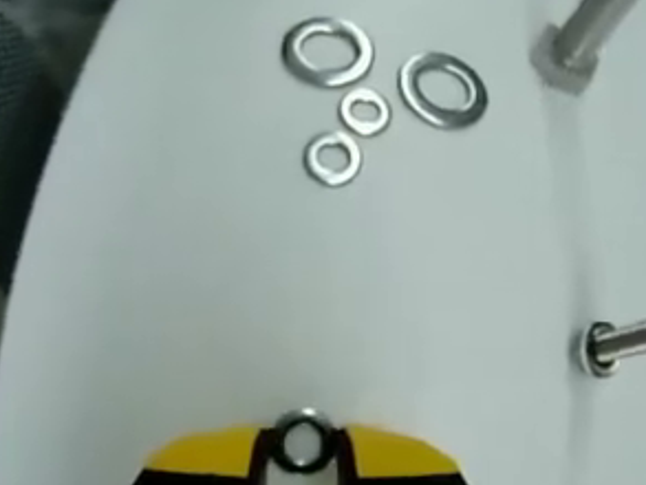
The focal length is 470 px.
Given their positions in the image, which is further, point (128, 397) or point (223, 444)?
point (128, 397)

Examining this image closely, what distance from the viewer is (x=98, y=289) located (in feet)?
0.435

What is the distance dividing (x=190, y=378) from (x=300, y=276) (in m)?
0.045

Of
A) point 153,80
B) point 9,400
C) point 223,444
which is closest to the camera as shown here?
point 223,444

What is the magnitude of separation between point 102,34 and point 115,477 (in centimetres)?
17.0

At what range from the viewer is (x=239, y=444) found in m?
0.094

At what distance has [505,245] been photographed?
15.0cm

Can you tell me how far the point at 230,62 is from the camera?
16.6cm

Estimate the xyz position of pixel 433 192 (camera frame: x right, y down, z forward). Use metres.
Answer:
(0.037, -0.017, 0.155)

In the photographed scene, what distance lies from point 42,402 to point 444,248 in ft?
0.447

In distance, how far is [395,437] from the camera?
0.330 ft

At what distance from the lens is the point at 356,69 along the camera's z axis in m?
0.168

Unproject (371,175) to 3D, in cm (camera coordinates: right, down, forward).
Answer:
(1.6, -2.2, 15.5)

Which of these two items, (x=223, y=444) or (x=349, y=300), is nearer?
(x=223, y=444)

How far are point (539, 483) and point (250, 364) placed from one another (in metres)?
0.100

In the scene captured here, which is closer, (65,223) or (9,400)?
(9,400)

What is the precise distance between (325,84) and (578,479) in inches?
6.57

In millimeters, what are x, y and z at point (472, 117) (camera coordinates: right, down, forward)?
(57, -46, 166)

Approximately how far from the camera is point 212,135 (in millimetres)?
155

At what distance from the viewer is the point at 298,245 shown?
0.472 feet

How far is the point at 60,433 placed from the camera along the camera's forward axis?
0.116 meters

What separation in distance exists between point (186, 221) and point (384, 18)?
0.391 feet

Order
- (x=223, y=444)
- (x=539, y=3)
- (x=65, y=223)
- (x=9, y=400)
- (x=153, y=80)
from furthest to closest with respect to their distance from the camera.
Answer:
(x=539, y=3) > (x=153, y=80) > (x=65, y=223) > (x=9, y=400) > (x=223, y=444)
